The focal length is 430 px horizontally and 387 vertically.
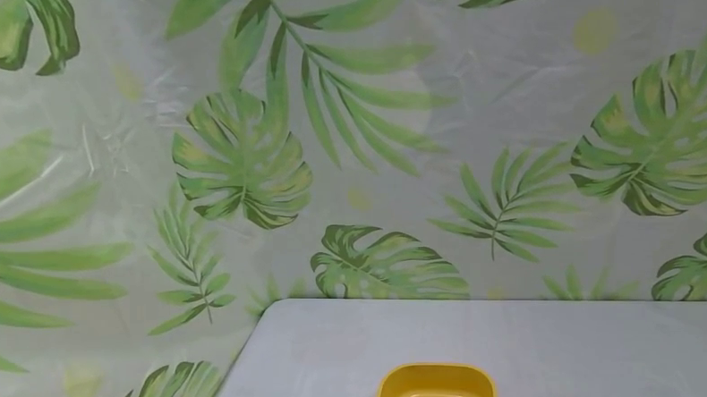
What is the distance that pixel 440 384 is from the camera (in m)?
0.584

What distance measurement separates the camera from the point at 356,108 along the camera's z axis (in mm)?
645

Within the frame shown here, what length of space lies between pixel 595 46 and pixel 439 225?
35.0 centimetres

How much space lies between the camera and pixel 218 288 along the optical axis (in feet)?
2.329

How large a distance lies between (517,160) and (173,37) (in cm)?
48.7

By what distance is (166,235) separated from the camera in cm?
61.7

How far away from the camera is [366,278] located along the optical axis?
2.691ft

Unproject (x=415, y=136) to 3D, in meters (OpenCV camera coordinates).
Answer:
(0.091, -0.098, 0.634)

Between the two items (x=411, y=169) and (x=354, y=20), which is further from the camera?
(x=411, y=169)

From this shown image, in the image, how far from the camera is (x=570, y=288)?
728 millimetres

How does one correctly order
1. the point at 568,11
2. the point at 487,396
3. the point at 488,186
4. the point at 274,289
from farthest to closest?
the point at 274,289 > the point at 488,186 > the point at 487,396 > the point at 568,11

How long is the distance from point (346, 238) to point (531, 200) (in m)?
0.327

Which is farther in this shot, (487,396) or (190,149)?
(190,149)

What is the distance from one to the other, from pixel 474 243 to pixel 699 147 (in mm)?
350

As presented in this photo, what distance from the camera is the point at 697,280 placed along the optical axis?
0.660 m

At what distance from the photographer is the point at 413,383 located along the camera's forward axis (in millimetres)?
596

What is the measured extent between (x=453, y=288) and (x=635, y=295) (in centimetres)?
32.3

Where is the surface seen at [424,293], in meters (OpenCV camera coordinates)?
(0.136, 0.202, 0.808)

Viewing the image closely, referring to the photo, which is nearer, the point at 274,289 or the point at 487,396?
the point at 487,396

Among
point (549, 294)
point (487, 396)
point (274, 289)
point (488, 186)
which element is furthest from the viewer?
point (274, 289)

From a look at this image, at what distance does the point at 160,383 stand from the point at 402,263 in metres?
0.420

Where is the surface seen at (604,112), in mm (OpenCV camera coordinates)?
(334, -129, 559)

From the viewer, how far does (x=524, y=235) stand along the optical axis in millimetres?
683
